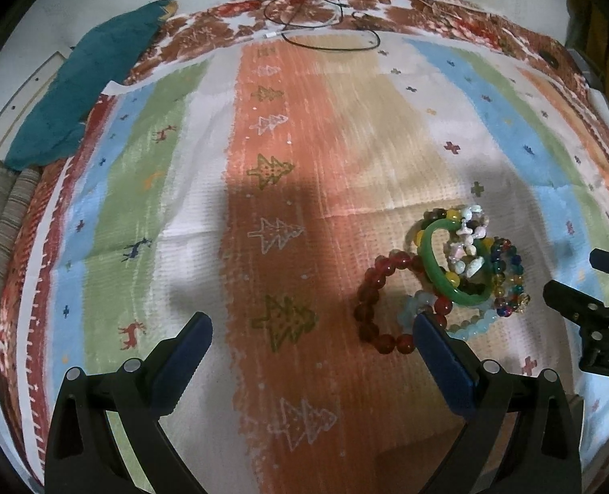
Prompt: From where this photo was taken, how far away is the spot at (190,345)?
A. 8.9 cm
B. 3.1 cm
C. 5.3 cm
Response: A

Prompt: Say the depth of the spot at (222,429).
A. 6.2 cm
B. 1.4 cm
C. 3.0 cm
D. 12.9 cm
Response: D

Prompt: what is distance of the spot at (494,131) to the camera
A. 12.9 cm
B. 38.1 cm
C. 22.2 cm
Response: C

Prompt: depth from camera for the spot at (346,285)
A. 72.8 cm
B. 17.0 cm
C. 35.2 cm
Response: B

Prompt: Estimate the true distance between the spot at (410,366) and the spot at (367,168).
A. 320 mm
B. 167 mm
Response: B

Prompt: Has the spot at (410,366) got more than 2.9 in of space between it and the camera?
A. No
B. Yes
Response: B

